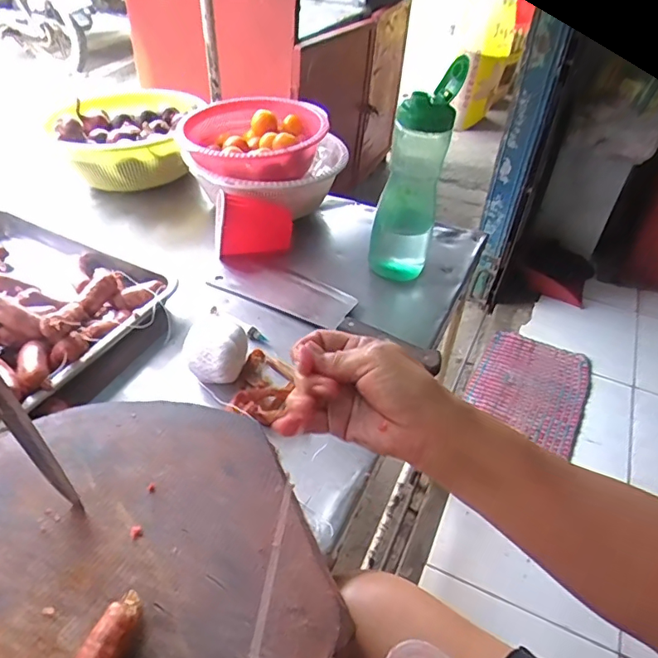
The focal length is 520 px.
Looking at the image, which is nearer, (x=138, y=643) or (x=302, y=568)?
(x=138, y=643)

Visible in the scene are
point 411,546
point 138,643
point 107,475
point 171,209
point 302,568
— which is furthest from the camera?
point 411,546

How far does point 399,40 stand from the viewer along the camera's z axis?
2174 mm

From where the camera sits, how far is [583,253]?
1.94 metres

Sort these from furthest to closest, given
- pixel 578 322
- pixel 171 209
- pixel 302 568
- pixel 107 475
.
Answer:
1. pixel 578 322
2. pixel 171 209
3. pixel 107 475
4. pixel 302 568

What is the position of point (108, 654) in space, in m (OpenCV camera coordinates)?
(-0.131, 0.193, 0.309)

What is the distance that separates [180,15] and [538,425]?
5.287 feet

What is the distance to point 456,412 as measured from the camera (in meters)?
0.35

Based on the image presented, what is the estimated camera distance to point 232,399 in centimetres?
58.1

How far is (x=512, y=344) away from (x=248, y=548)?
4.874 feet

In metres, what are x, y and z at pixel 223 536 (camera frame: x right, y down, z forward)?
(-0.078, 0.154, 0.385)

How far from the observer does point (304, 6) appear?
1873mm

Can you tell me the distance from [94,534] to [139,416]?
111mm

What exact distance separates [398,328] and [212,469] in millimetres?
388

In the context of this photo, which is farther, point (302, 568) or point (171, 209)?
point (171, 209)

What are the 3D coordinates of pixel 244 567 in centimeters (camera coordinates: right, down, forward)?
(-6.0, 17.0, 37.0)

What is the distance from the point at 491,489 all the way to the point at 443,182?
95.12 inches

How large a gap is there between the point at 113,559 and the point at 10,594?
67 mm

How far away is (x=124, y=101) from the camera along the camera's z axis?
1071 mm

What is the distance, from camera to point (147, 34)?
1.71 m

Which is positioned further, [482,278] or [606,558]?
[482,278]

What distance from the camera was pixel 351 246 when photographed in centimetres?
83.2

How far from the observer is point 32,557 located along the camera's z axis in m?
0.37
